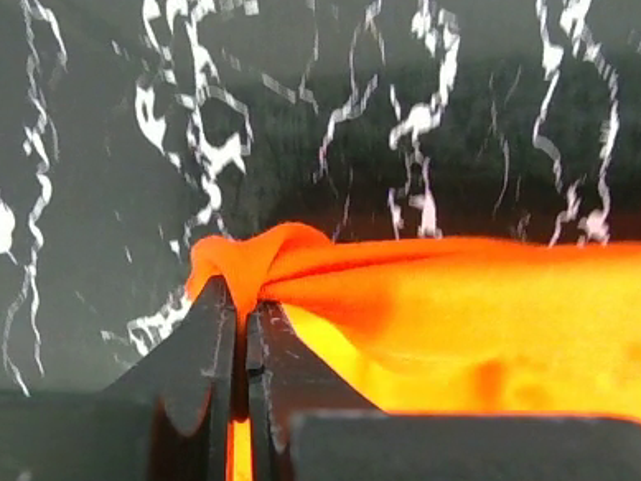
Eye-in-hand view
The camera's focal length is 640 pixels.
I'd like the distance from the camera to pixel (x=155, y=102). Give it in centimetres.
27.7
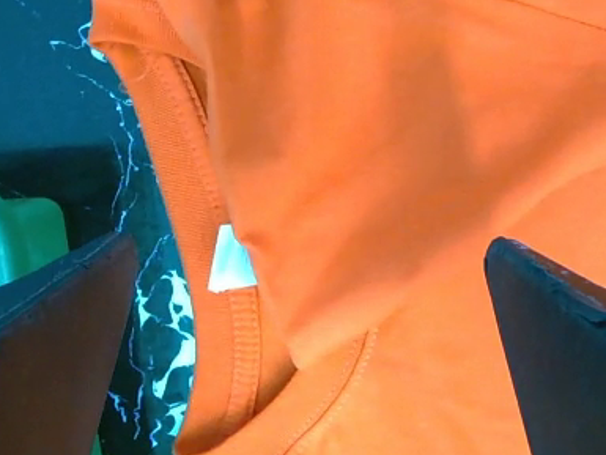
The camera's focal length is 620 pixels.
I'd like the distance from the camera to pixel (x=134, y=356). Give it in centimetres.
27.2
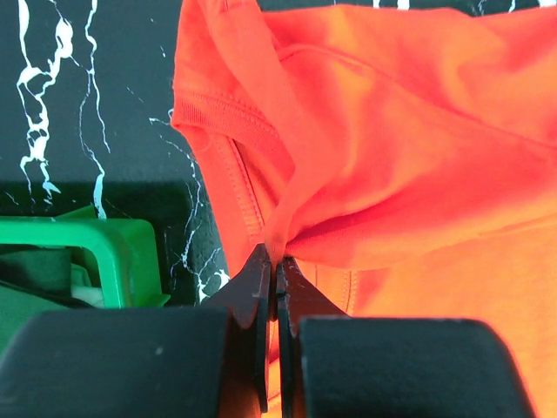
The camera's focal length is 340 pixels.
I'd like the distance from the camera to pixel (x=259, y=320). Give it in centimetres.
7.2
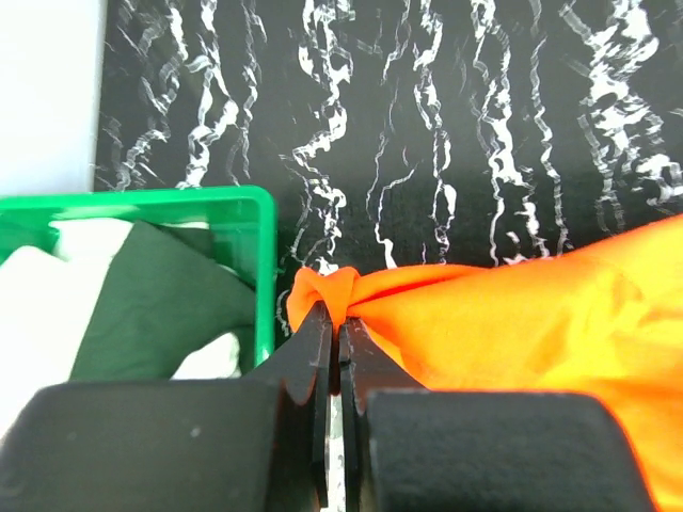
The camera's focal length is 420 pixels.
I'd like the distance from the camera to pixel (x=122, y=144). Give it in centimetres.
40.7
